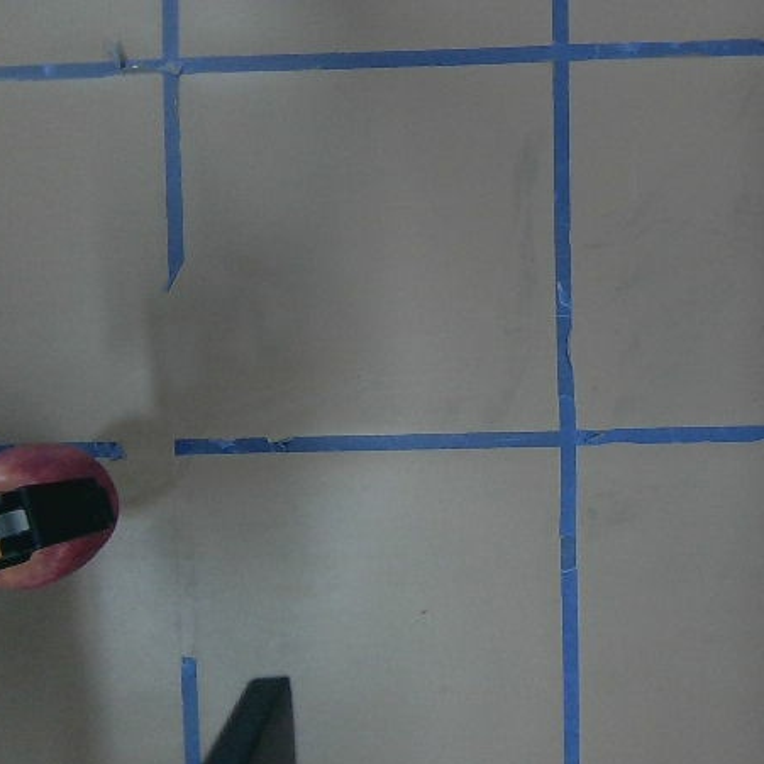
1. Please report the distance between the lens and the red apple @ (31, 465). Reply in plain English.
From where the picture was taken, the red apple @ (31, 465) is about 43.9cm away.
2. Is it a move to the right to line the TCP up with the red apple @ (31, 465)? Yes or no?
no
